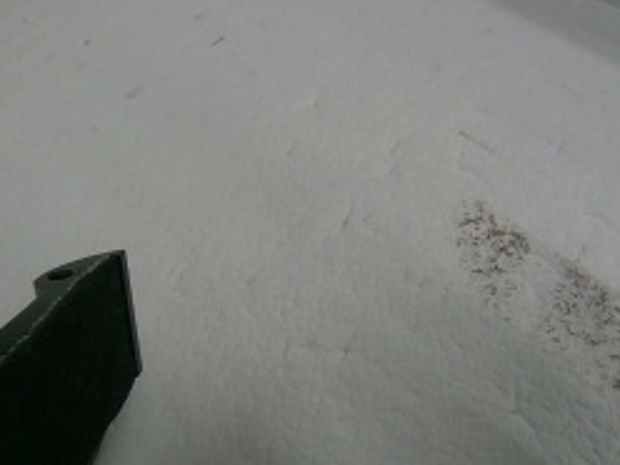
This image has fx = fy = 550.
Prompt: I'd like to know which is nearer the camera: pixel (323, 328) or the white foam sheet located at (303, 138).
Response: Pixel (323, 328).

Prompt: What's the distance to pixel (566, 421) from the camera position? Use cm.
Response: Approximately 10.9 centimeters.

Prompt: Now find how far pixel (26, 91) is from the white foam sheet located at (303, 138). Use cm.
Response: Approximately 9.0 centimeters.

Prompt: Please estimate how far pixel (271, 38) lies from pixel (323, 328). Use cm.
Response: Approximately 9.9 centimeters.

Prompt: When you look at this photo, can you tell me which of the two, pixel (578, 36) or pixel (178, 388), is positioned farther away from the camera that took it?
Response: Pixel (578, 36).

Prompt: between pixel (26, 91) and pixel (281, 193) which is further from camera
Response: Pixel (26, 91).

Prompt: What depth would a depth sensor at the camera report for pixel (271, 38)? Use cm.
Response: Approximately 17.6 centimeters.

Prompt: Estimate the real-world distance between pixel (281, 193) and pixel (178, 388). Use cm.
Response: Approximately 5.6 centimeters.

